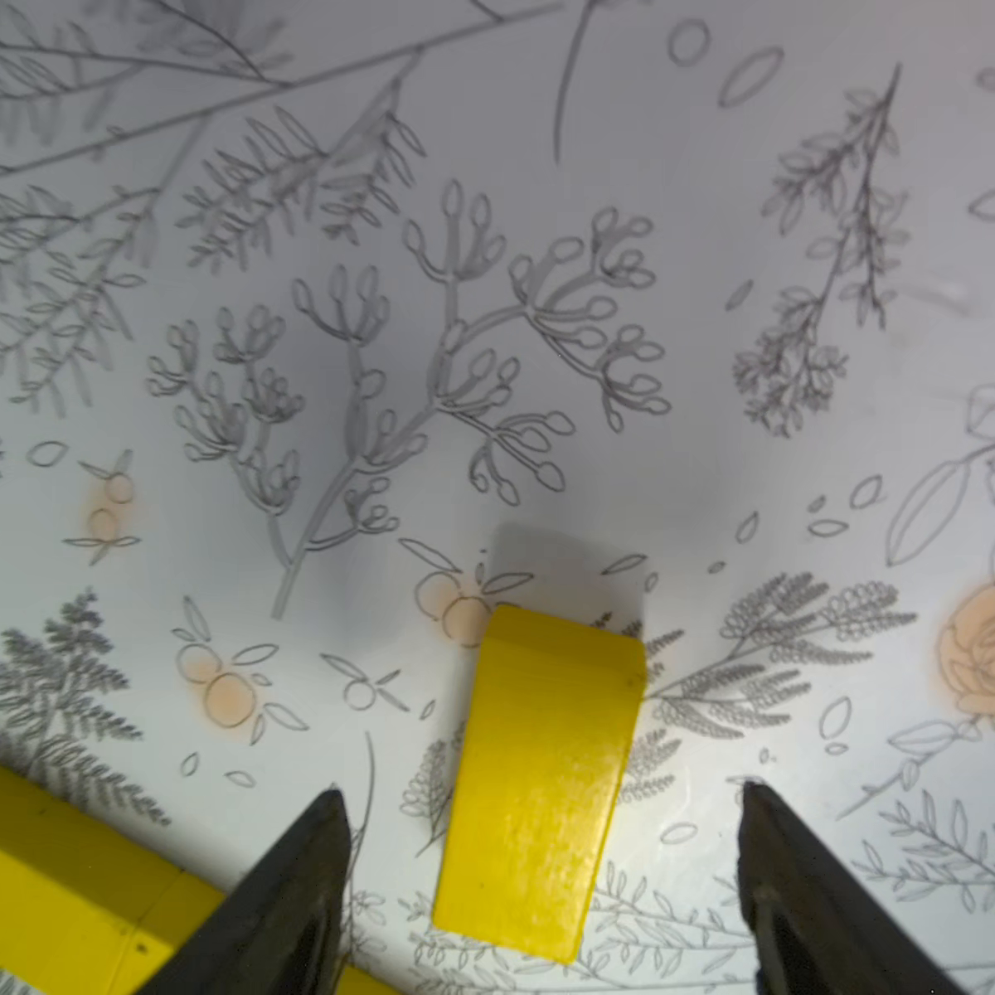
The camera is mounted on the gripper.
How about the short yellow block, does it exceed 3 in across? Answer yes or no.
No.
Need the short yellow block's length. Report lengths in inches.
2.5
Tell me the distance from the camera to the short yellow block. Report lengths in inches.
4.0
